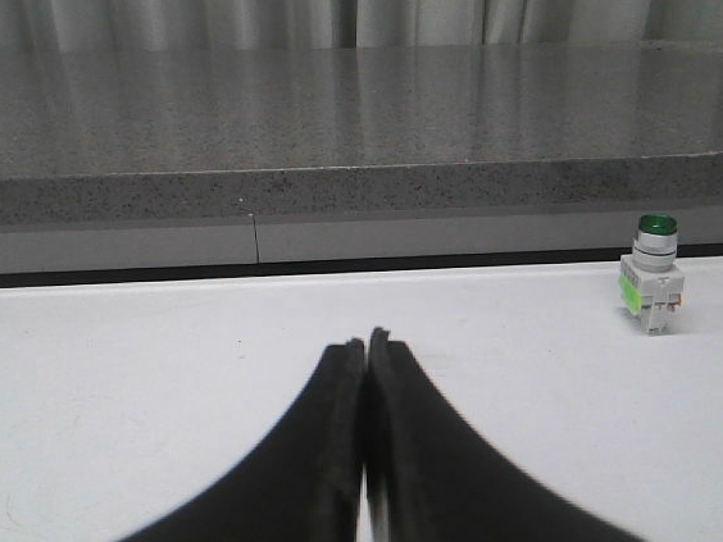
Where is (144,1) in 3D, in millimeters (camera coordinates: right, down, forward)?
(-345, -427, 986)

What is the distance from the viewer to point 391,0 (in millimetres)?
1028

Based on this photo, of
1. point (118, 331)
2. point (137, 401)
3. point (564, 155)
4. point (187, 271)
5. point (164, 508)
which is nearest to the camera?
point (164, 508)

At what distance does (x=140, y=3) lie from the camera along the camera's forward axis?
0.993 m

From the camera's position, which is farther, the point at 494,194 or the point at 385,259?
the point at 385,259

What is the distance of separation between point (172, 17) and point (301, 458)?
106.5cm

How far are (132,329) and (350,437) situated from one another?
0.416 metres

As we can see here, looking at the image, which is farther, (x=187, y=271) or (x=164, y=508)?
(x=187, y=271)

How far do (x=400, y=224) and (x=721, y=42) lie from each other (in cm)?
80.2

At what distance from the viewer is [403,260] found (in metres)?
0.545

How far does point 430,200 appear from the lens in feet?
1.656

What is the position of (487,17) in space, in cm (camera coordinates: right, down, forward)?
(21.3, -42.7, 104.1)

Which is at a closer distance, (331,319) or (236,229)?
(331,319)

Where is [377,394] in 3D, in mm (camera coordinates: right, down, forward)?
(3, 20, 105)

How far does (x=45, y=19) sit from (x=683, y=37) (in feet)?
3.610

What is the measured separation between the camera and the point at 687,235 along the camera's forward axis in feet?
1.780

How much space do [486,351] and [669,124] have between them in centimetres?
30.5

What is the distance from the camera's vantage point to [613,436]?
362 millimetres

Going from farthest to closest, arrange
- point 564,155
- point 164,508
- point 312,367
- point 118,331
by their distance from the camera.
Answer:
1. point 564,155
2. point 118,331
3. point 312,367
4. point 164,508

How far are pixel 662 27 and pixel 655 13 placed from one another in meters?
0.036

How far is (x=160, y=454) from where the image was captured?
0.358 metres

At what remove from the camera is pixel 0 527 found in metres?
0.317

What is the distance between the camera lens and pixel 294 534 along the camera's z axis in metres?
0.062
